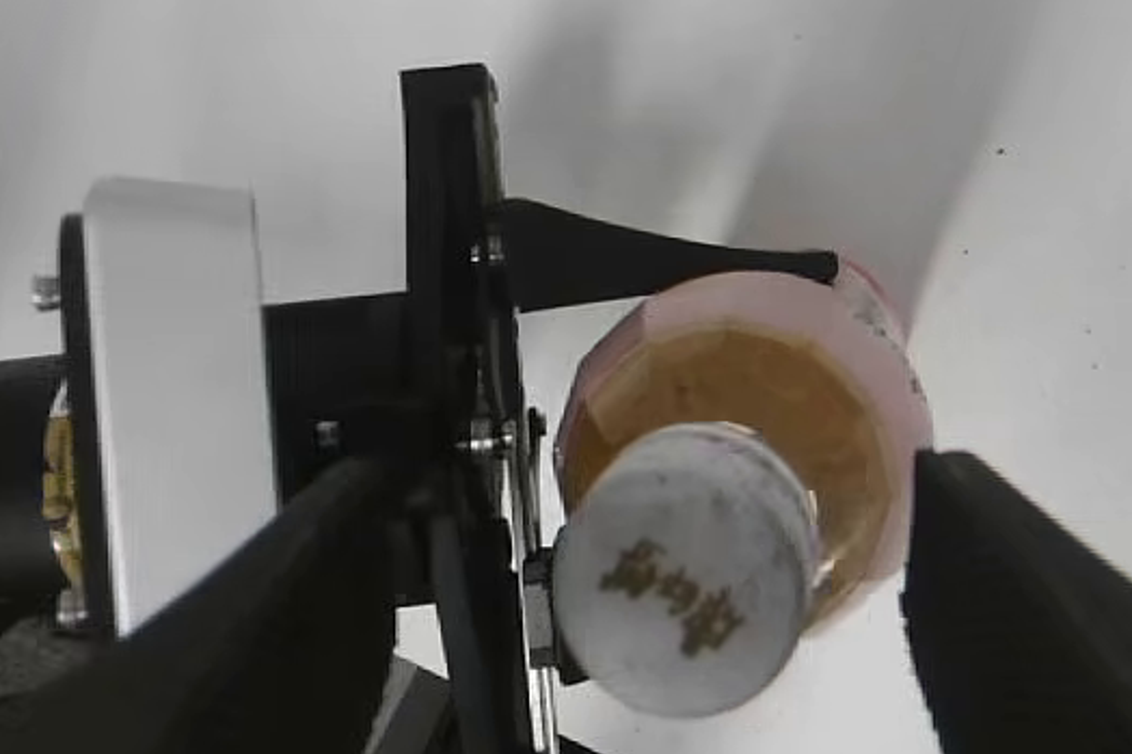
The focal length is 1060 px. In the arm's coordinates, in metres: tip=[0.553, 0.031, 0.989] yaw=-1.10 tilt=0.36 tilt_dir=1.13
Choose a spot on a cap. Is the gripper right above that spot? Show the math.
Cap: pixel (690, 571)
Spot straight below the gripper: (654, 534)
Offset right in the picture ~ 0.006 m
Offset up in the picture ~ -0.002 m
Picture right, in the arm's axes = (cos(yaw), sin(yaw)) = (cos(-1.10), sin(-1.10)) = (0.454, -0.891)
Picture up, in the arm's axes = (-sin(yaw), cos(yaw)) = (0.891, 0.454)
Move = offset right * picture right + offset up * picture up = 0.006 * (0.454, -0.891) + (-0.002) * (0.891, 0.454) = (0.001, -0.006) m
New position = tip + move = (0.553, 0.031) + (0.001, -0.006) = (0.554, 0.025) m
Distance to move = sqrt(0.001**2 + (-0.006)**2) = 0.006 m
Lined up (within 0.02 m)? 0.006 < 0.02, so yes
